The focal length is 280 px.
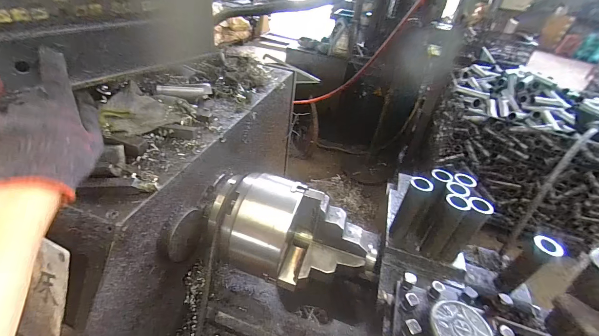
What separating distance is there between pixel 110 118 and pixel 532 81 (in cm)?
214.3

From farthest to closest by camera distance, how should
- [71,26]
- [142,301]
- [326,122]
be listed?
[326,122]
[142,301]
[71,26]

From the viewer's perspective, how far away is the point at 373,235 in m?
0.75

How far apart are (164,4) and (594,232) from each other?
242.0cm

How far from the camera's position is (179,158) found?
1.579 feet

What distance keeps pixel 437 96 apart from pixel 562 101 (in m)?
0.69

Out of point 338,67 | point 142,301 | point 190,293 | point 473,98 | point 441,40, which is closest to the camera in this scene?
point 142,301

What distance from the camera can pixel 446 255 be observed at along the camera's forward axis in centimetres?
65.9

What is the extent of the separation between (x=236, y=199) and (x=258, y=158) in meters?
0.30

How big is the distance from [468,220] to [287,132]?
0.61 meters

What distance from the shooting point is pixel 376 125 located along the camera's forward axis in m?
2.28

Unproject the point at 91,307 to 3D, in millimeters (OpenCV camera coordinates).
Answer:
(-269, 181, 366)

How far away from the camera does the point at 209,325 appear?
2.036ft

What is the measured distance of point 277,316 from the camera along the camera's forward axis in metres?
0.61

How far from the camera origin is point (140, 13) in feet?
1.57

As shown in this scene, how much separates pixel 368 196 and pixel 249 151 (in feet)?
4.76

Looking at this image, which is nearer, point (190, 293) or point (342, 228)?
point (342, 228)

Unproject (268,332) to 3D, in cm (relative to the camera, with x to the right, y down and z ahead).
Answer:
(-6.2, 33.3, 57.0)

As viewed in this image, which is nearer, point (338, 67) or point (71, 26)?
point (71, 26)

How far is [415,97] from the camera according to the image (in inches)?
82.33

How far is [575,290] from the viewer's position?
35.7 centimetres

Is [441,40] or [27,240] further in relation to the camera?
[441,40]

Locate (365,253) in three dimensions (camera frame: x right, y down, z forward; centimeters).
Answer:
(12.3, 15.9, 52.4)
